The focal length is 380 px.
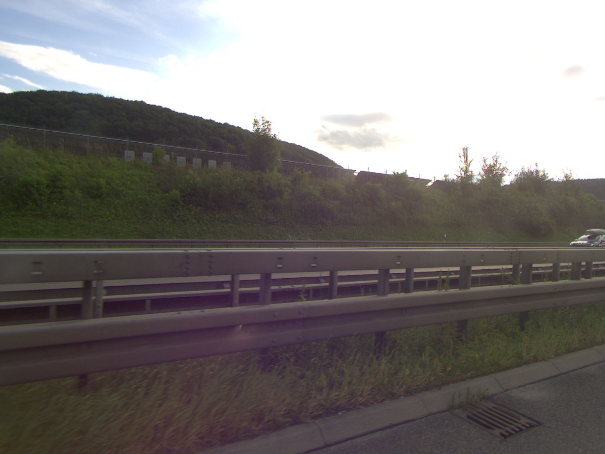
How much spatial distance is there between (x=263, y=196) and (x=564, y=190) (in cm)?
4993

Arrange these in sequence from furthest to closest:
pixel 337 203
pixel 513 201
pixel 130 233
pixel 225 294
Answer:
pixel 513 201 → pixel 337 203 → pixel 130 233 → pixel 225 294

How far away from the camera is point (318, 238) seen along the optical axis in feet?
82.4

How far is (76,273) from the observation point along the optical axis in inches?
101

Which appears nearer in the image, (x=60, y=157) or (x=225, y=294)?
(x=225, y=294)

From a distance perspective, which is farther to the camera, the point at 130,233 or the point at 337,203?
the point at 337,203

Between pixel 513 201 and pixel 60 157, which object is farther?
pixel 513 201

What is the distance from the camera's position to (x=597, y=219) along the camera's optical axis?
53504 millimetres

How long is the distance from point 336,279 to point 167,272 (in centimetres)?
275

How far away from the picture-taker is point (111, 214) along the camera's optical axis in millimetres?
23760

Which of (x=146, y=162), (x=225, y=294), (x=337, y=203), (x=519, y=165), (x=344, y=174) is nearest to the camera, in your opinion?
(x=225, y=294)

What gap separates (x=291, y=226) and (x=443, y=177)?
2487cm

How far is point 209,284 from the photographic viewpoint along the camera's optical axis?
4618 millimetres

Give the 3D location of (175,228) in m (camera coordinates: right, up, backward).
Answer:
(-8.00, -0.08, -24.70)

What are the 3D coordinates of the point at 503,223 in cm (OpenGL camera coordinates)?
(2230, 34, -4157)

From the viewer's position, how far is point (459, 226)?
38.4 meters

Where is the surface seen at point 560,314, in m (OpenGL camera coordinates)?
(3.85, -1.25, -5.56)

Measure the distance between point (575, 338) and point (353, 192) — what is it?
98.5 feet

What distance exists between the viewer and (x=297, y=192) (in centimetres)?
3214

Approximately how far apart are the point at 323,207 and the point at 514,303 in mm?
26978

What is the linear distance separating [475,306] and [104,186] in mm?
25284

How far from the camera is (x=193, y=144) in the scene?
31508 mm

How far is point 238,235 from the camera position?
26118mm
